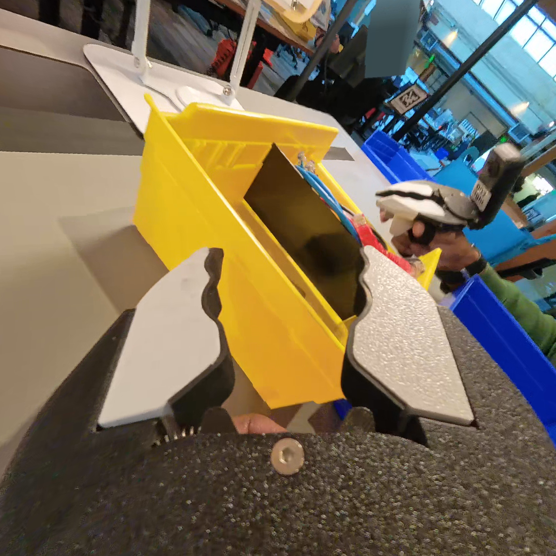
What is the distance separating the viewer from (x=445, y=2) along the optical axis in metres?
4.662

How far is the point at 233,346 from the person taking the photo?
0.673 ft

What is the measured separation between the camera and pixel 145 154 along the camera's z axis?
0.590 ft

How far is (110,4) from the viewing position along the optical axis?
2.219 meters

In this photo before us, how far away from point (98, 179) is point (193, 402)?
0.239 meters

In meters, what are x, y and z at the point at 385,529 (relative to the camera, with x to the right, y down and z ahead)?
(0.016, 0.038, 0.042)

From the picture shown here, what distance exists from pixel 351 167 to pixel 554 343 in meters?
0.520

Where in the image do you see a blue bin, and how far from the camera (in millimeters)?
[515, 360], 359 millimeters

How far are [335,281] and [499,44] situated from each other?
7.180 m

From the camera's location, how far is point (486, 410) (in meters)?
0.060

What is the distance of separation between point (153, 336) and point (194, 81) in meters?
0.468

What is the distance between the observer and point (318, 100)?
2.198 m

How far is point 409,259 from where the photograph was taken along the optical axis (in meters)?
0.314

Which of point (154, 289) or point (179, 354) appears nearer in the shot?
point (179, 354)

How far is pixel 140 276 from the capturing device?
0.210 m

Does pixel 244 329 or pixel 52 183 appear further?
pixel 52 183

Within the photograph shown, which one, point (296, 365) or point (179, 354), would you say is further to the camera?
point (296, 365)

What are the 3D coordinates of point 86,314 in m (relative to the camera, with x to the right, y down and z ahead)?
(-0.119, 0.023, 0.178)
